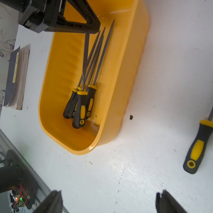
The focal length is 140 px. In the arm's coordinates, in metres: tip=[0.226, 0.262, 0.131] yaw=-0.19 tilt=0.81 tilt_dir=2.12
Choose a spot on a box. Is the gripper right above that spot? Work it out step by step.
Box: at (124, 68)
Going straight down, the gripper lands at: (159, 165)
Error right in the picture: about -0.025 m
Error up in the picture: about 0.117 m
Picture right, in the arm's axes = (cos(yaw), sin(yaw)) = (cos(-0.19), sin(-0.19)) = (0.982, -0.189)
Picture up, in the arm's axes = (-sin(yaw), cos(yaw)) = (0.189, 0.982)
Move = error right * picture right + error up * picture up = -0.025 * (0.982, -0.189) + 0.117 * (0.189, 0.982) = (-0.002, 0.120) m
New position = tip + move = (0.226, 0.262) + (-0.002, 0.120) = (0.224, 0.382) m
Length of the move = sqrt((-0.002)^2 + 0.120^2) = 0.120 m
Lined up (within 0.02 m)? 0.120 >= 0.02, so no
